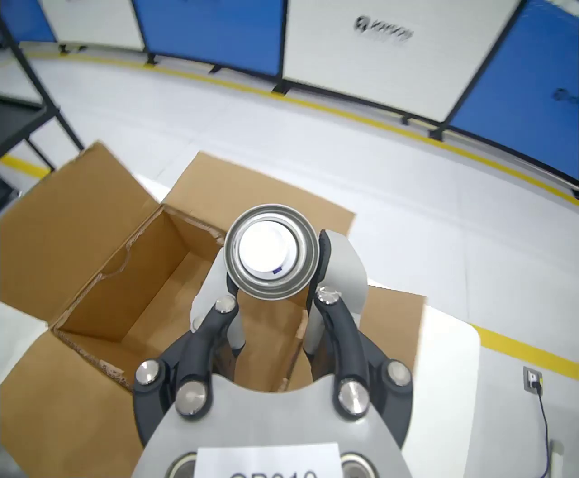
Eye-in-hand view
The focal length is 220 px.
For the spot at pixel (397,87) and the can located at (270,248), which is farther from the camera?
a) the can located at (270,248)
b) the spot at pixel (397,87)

b

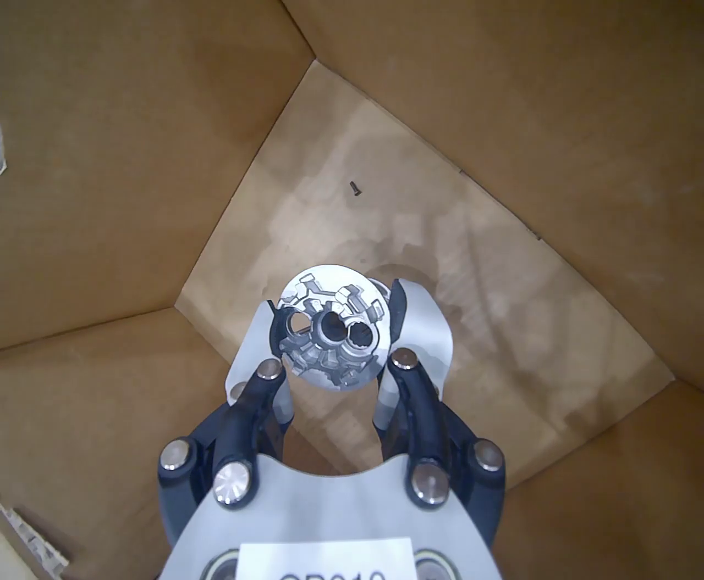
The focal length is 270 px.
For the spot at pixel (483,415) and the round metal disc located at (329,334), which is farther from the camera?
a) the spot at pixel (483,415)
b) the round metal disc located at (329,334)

a

